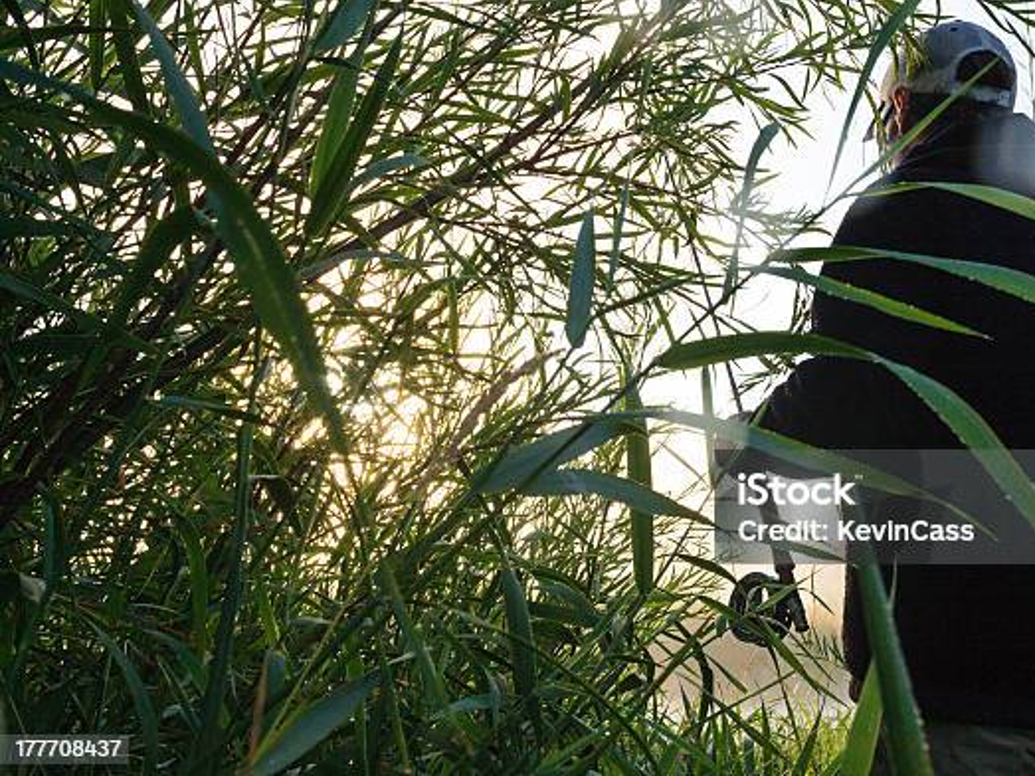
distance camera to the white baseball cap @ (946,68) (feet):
10.3
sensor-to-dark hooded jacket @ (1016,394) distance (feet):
9.1
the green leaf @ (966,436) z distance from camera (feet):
5.1
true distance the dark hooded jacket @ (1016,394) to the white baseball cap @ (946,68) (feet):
1.9
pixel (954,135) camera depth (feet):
10.1
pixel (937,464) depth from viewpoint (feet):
9.2
